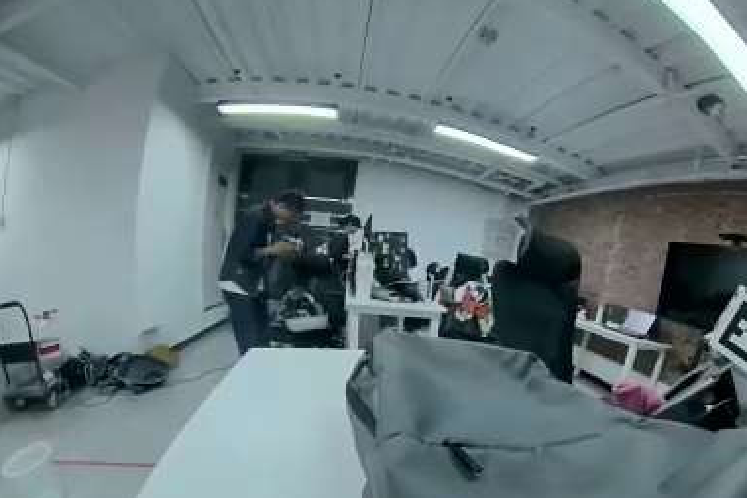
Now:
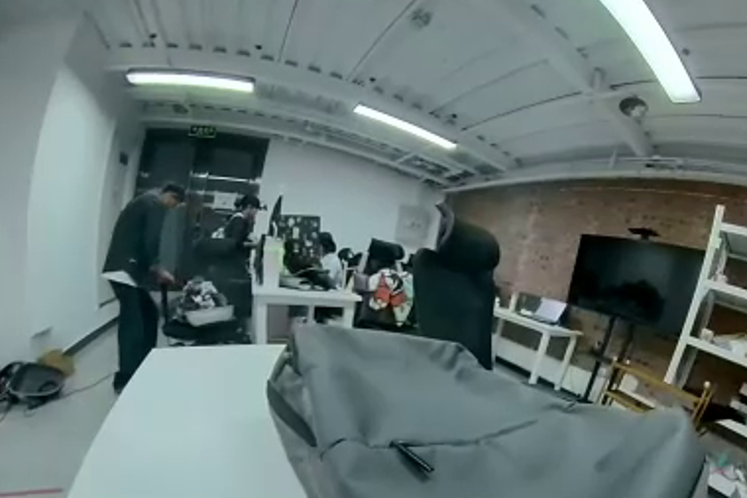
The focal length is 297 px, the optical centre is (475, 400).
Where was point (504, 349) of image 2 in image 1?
[589, 362]
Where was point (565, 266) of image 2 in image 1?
[653, 276]
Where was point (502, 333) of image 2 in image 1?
[587, 346]
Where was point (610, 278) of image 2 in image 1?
[702, 289]
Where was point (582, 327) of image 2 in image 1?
[673, 341]
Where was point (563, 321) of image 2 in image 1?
[652, 335]
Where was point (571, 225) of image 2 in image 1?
[658, 233]
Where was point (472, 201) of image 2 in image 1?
[557, 213]
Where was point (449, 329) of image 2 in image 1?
[528, 340]
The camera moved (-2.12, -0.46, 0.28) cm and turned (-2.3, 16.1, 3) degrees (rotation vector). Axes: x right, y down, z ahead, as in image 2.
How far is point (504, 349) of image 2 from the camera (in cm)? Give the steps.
Same point in image 1: (589, 362)
Lens distortion: small
Without the rotation = (589, 362) rotated by (2.3, -16.1, -3) degrees = (499, 349)
Parallax in x = 499 - 504 = -5 px, too small to triangulate
Depth by eye: about 400.1 cm
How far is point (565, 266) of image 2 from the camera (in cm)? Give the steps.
Same point in image 1: (653, 276)
Lens distortion: too large to triangulate
Depth by eye: about 324.0 cm
